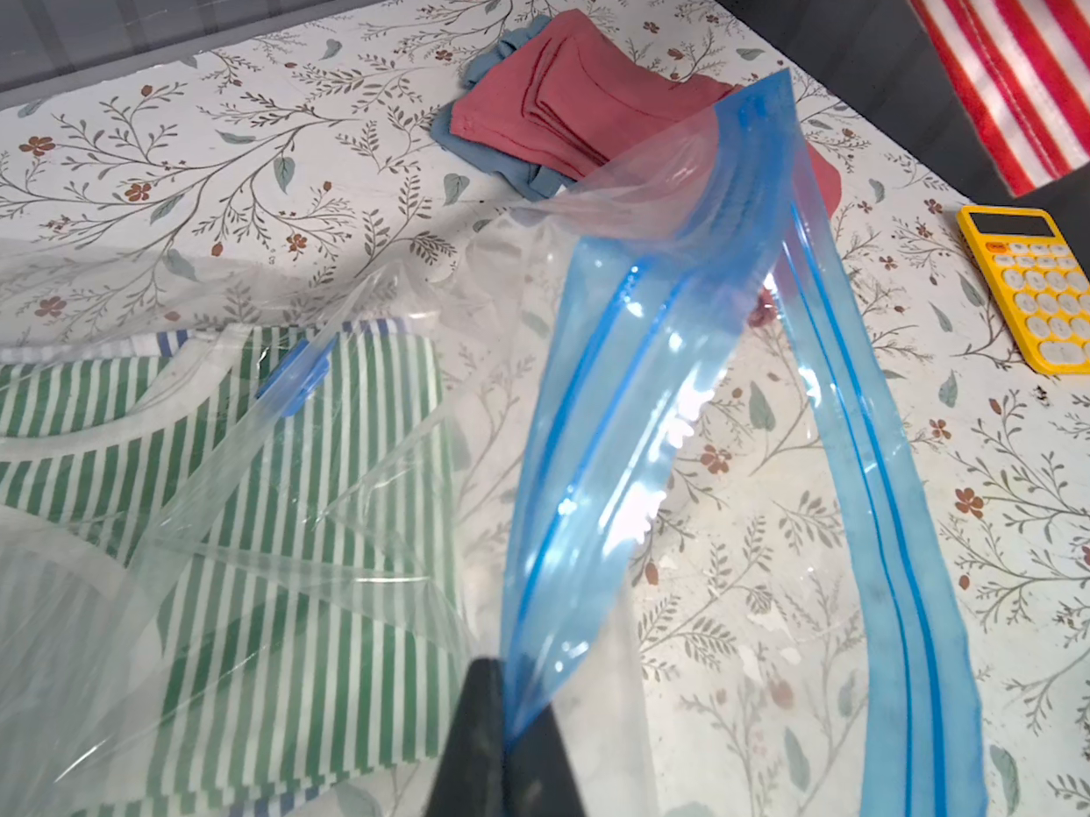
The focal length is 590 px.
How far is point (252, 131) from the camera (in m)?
0.42
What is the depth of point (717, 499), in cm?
33.8
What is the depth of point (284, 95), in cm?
44.5
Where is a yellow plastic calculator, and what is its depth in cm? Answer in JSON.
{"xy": [1057, 320], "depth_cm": 43.8}
